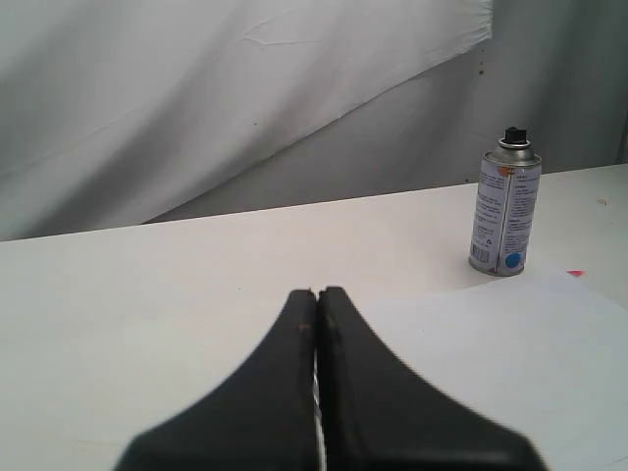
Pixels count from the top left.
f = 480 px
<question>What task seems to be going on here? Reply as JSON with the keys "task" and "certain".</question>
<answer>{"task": "possibly reaching for the can on the table", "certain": false}</answer>
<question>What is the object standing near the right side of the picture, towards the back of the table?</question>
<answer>It is a metal spray-type can with a black top.</answer>
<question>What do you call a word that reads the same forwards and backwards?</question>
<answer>A palindrome</answer>
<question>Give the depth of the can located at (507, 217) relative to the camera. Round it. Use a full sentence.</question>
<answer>The distance between the camera and the can located at (507, 217) comes out to 51 centimetres.</answer>
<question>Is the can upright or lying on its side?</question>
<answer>The can is standing upright.</answer>
